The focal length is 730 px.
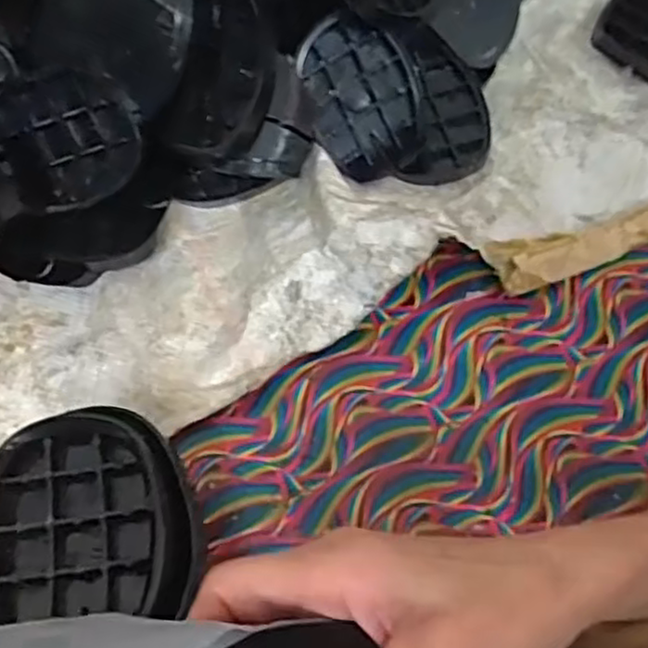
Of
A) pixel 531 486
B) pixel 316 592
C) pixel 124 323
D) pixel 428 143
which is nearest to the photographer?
pixel 316 592

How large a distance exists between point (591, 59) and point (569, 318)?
0.254m

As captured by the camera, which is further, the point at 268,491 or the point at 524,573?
the point at 268,491

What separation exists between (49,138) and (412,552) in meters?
0.372

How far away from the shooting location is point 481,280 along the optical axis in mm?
510

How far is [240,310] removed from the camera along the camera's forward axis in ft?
1.620

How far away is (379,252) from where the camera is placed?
467 millimetres

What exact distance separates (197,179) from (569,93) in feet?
1.021

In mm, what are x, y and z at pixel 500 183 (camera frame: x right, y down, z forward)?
(133, -106, 542)

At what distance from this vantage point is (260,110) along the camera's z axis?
49.0cm

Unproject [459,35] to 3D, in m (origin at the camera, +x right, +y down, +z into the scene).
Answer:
(0.108, -0.229, 0.571)

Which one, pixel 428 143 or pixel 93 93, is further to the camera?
pixel 428 143

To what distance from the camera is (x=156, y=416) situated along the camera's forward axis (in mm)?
458

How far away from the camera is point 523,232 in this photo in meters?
0.521

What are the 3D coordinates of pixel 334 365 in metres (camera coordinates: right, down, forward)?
(0.007, 0.027, 0.478)

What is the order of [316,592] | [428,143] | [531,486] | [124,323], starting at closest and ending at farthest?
[316,592] < [531,486] < [124,323] < [428,143]

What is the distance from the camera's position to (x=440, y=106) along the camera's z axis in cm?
55.9

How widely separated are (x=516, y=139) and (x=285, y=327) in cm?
24.1

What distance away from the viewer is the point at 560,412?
0.459 meters

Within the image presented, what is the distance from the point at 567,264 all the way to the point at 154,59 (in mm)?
307

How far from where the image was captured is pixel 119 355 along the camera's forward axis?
0.480m

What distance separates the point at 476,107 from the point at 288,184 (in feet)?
0.537

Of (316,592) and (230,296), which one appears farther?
(230,296)
